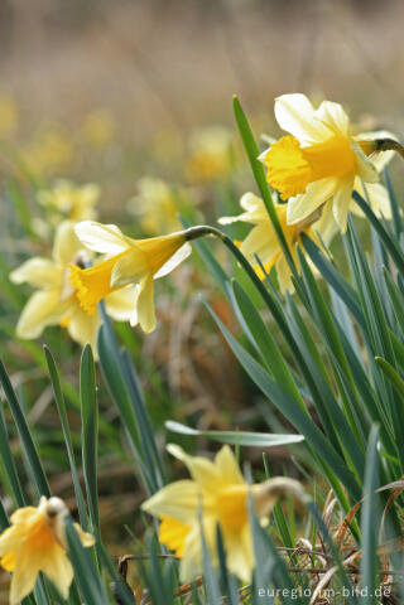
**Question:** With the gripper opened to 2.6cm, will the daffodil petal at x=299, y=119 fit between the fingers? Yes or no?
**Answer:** Yes.

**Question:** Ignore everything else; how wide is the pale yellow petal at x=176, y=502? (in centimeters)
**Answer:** It's about 1.3cm across.

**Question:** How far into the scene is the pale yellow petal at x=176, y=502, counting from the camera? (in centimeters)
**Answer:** The camera is 37.8cm from the pale yellow petal at x=176, y=502.

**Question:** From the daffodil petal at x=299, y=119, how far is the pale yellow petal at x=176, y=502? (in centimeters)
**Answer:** Close to 18.9cm.

